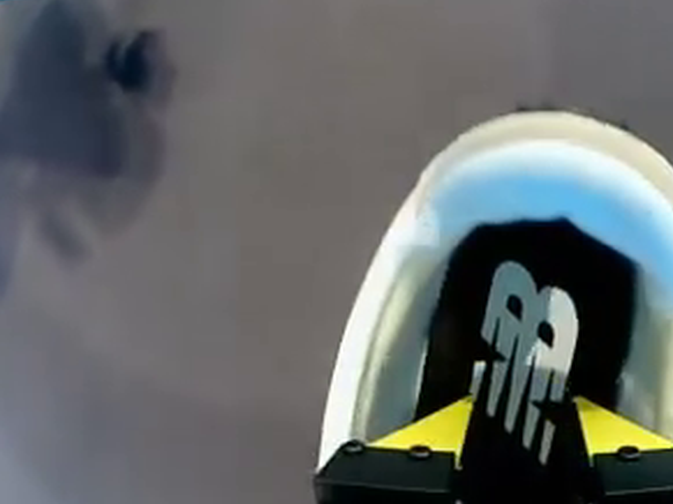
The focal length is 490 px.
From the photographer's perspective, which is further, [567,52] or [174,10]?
[174,10]

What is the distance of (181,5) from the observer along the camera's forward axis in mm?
245

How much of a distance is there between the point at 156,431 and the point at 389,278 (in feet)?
0.61

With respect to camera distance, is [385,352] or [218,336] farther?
[218,336]

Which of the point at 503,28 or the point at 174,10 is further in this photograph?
the point at 174,10

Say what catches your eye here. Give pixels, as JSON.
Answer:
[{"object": "black insole", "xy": [528, 324]}]

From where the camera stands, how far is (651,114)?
15.6 cm

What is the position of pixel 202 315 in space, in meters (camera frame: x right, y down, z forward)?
(-0.064, 0.029, 0.221)

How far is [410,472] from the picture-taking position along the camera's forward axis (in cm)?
8.4

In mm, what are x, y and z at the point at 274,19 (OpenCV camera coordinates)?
(-38, -109, 220)

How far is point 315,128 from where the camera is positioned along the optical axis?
206 millimetres

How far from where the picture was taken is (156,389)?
0.756 ft

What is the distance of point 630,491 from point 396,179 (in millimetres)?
147

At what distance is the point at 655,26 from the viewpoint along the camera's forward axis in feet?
0.51

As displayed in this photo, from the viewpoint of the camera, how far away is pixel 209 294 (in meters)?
0.22

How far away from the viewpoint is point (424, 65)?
0.626 ft

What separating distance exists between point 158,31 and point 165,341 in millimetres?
164

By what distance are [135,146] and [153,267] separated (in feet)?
0.21
